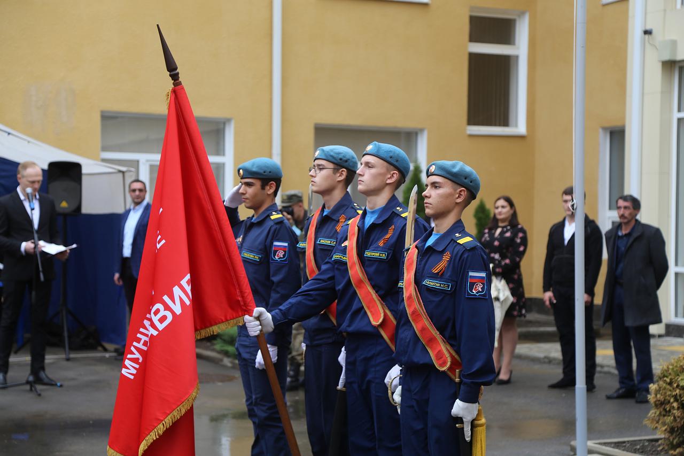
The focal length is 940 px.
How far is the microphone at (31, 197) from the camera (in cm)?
934.4
